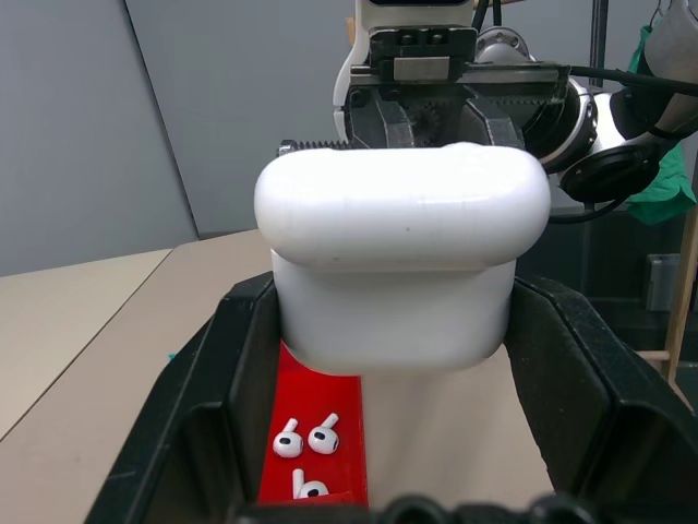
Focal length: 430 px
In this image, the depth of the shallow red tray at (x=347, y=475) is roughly 0.233 meters.
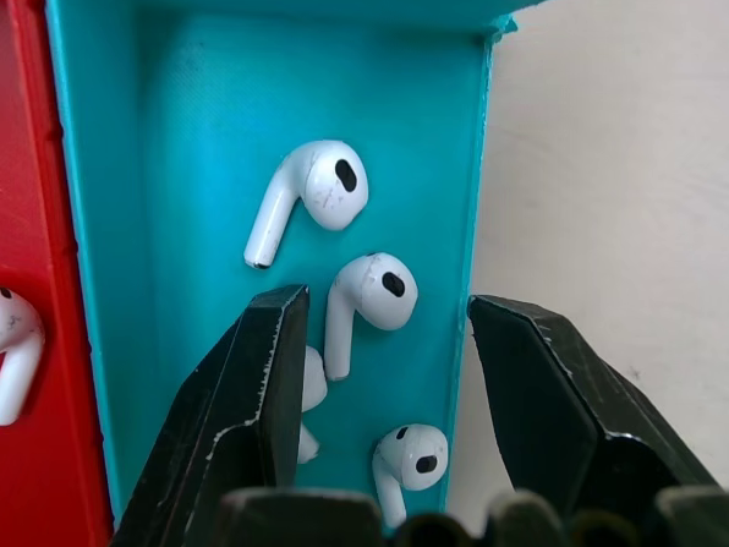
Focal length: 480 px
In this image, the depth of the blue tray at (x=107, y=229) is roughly 0.074 meters.
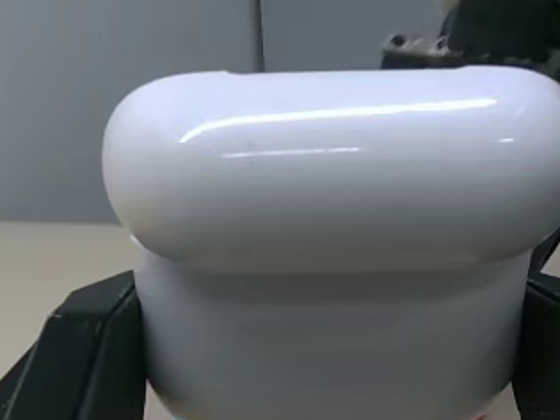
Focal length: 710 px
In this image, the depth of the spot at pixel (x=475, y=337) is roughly 0.084 meters.
